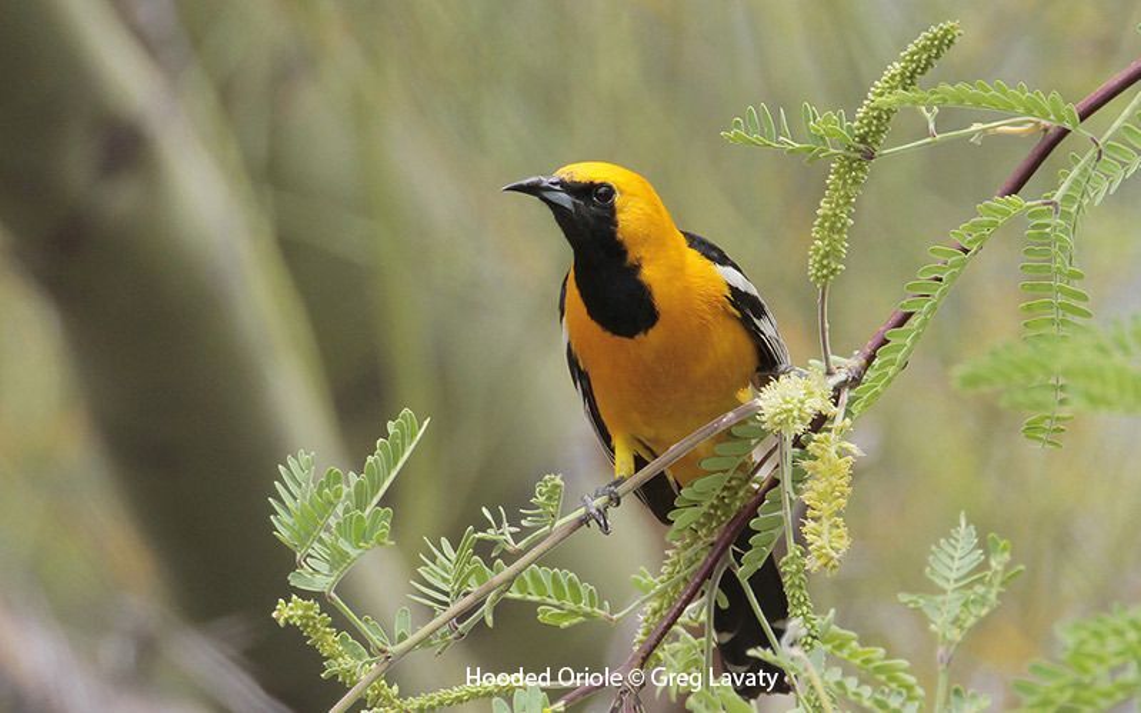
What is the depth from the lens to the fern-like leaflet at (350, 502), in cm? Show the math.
Edges: (387, 423), (328, 593)
Actual size across the line of sight ≈ 3.6 cm
Size in the image = sqrt((387 - 328)^2 + (593 - 423)^2) = 180 px
Focal length ≈ 17960 px
Depth = focal length * actual size / size in the image = 17960 * 3.6 / 180 = 359.2 cm
